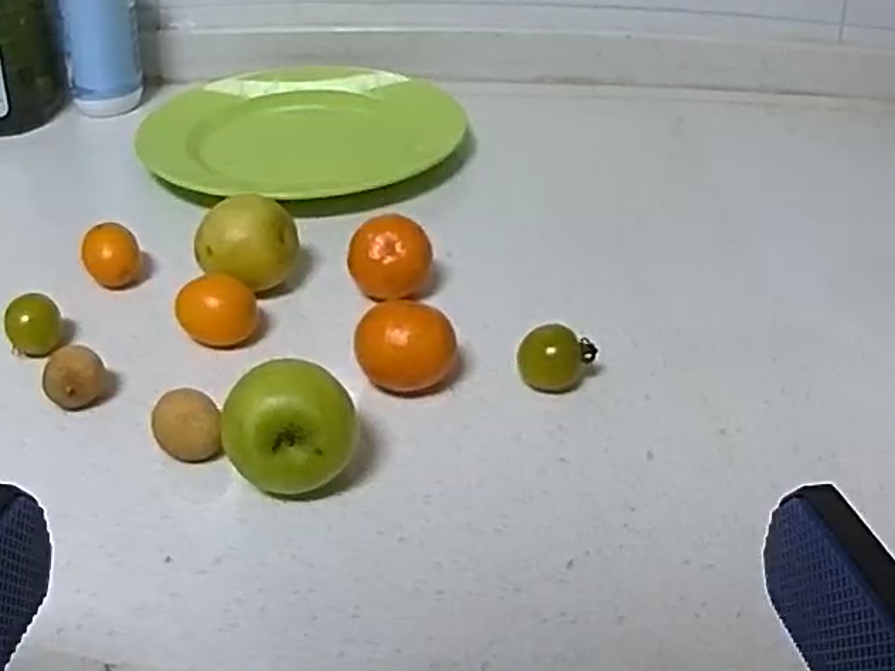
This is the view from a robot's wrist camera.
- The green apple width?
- 5.1 cm
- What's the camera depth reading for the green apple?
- 29.9 cm
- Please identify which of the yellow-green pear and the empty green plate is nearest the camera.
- The yellow-green pear
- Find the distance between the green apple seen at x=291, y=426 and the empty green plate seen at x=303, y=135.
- 33.9 cm
